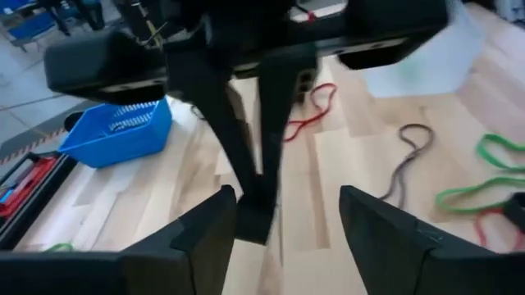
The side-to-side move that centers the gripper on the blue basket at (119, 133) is 8.5 inches left.
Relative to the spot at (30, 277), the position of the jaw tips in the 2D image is higher.
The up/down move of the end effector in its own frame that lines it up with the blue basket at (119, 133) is 2.0 inches down.
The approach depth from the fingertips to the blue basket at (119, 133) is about 10.2 inches.
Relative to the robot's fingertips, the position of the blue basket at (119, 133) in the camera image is higher.
